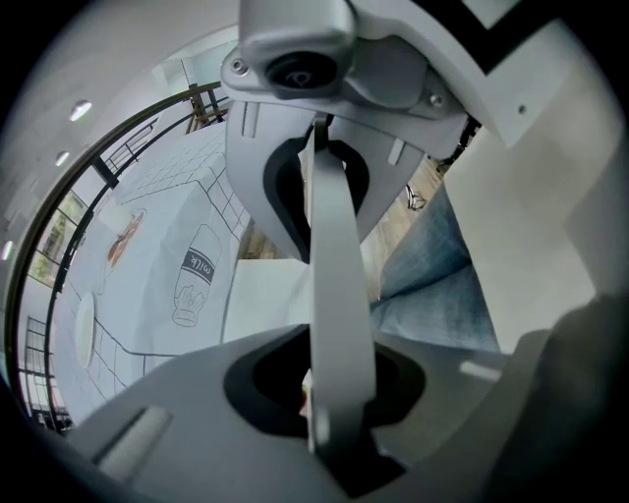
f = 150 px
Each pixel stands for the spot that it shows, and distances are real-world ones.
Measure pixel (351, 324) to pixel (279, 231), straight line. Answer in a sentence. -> The 3D distance between pixel (351, 324) and pixel (279, 231) comes to 68 millimeters.
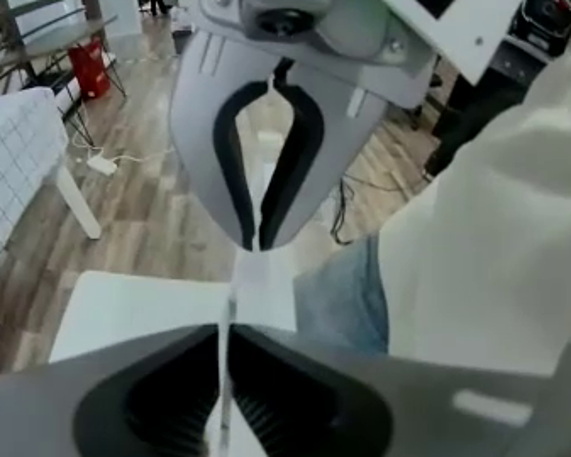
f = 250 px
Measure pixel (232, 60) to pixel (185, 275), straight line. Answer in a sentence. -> The 3D distance between pixel (232, 60) and pixel (185, 275) comes to 1026 millimeters.
